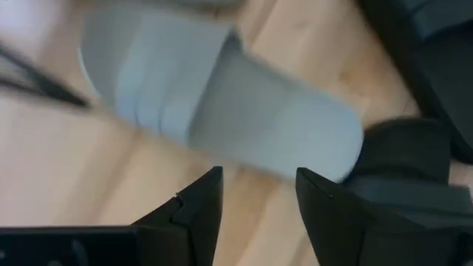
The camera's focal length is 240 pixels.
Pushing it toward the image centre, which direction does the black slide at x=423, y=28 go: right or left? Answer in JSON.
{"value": "left"}
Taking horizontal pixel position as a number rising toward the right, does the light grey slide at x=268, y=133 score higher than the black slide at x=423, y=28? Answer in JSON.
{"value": "no"}
